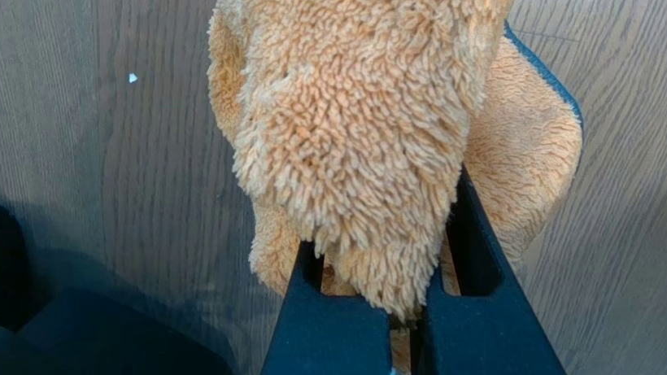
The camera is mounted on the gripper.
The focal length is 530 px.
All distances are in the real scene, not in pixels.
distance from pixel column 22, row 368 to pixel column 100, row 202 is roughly 19.3 cm
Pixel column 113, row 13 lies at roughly 40.3 cm from the camera.
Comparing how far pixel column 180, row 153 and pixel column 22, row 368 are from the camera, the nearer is pixel column 22, row 368.
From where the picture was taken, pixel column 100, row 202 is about 48.8 cm away.
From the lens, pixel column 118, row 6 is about 40.0 cm away.
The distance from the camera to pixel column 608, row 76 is 40.7 cm.
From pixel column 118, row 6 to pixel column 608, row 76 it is 39.2 cm.
